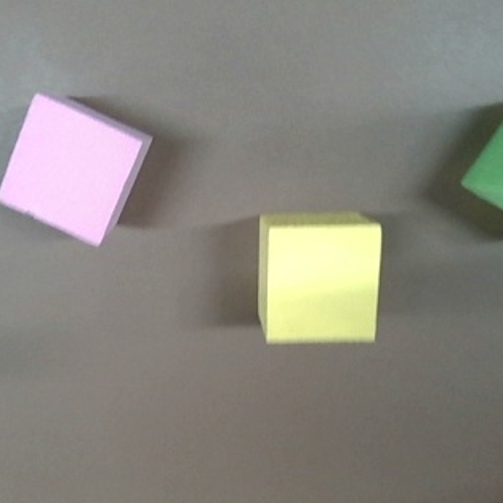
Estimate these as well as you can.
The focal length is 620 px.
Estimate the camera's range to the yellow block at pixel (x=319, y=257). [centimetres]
33.1 cm.

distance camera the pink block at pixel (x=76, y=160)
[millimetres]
320 mm.

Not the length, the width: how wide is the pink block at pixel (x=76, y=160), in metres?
0.062 m.

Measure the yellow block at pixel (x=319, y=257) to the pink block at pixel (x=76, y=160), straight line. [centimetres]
13.7 cm.

